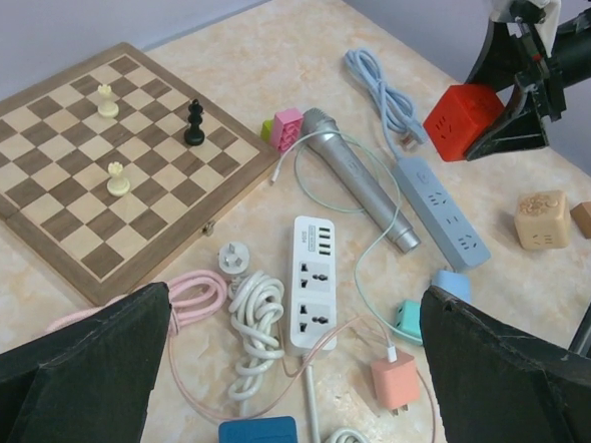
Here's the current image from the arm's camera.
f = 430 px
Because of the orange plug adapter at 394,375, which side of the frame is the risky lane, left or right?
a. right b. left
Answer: a
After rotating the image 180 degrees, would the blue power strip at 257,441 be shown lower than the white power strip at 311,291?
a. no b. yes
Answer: a
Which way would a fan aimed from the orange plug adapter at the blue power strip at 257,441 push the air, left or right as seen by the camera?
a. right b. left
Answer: b
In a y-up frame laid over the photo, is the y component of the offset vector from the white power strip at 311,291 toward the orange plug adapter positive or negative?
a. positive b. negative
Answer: b
